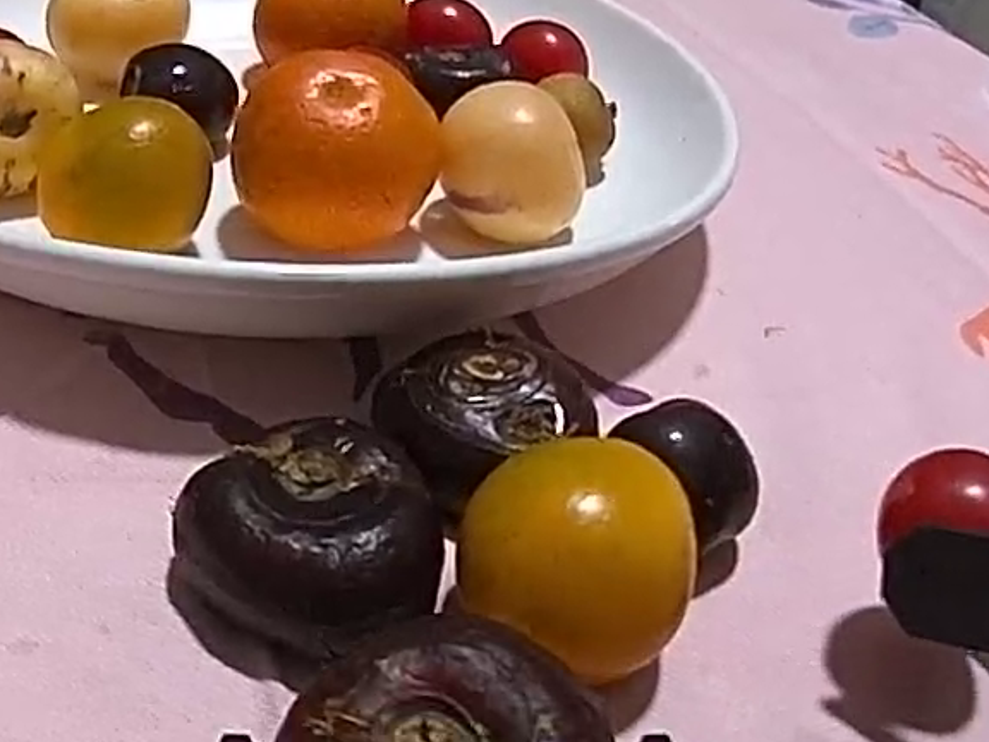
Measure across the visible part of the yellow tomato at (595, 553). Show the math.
Real size ≈ 3.6 cm
Edge pixels: (481, 485), (686, 607)
Size in the image = √((686 - 481)² + (607 - 485)²) = 239 px
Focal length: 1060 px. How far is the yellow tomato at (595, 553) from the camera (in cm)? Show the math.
Distance from the camera = focal length · real size / size in the image = 1060 · 3.6 / 239 = 16.0 cm
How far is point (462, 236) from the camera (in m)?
0.253
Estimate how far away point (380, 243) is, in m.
0.232
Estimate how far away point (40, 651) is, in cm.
15.9
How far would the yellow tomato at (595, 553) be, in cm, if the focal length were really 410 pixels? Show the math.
Distance from the camera = focal length · real size / size in the image = 410 · 3.6 / 239 = 6.2 cm
